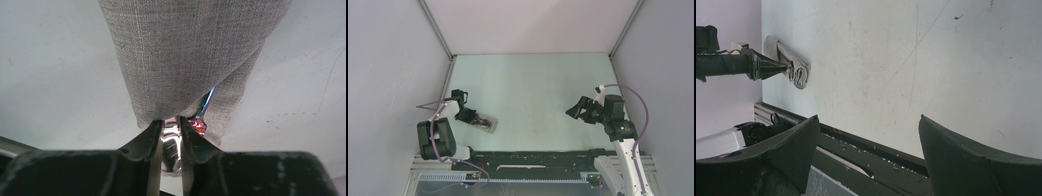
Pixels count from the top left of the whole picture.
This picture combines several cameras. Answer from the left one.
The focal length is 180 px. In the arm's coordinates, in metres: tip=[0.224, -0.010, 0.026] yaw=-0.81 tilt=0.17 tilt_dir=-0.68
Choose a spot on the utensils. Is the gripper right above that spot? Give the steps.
Utensils: at (171, 143)
Going straight down, the gripper lands at: (172, 119)
Error right in the picture ≈ -0.003 m
Error up in the picture ≈ -0.019 m
Picture right, in the arm's axes = (cos(yaw), sin(yaw)) = (cos(-0.81), sin(-0.81)) = (0.689, -0.724)
Picture up, in the arm's axes = (-sin(yaw), cos(yaw)) = (0.724, 0.689)
Move = error right × picture right + error up × picture up = -0.003 × (0.689, -0.724) + (-0.019) × (0.724, 0.689) = (-0.016, -0.011) m
Target = tip + move = (0.224, -0.010) + (-0.016, -0.011) = (0.208, -0.021) m
Length of the move = √((-0.016)² + (-0.011)²) = 0.019 m
Lined up (within 0.02 m)? 0.019 < 0.02, so yes
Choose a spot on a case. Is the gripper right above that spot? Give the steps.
Case: at (188, 53)
Going straight down, the gripper lands at: (172, 119)
Error right in the picture ≈ 0.007 m
Error up in the picture ≈ 0.072 m
Picture right, in the arm's axes = (cos(yaw), sin(yaw)) = (cos(-0.81), sin(-0.81)) = (0.689, -0.724)
Picture up, in the arm's axes = (-sin(yaw), cos(yaw)) = (0.724, 0.689)
Move = error right × picture right + error up × picture up = 0.007 × (0.689, -0.724) + 0.072 × (0.724, 0.689) = (0.057, 0.045) m
Target = tip + move = (0.224, -0.010) + (0.057, 0.045) = (0.281, 0.035) m
Length of the move = √(0.057² + 0.045²) = 0.073 m
Lined up (within 0.02 m)? 0.073 ≥ 0.02, so no
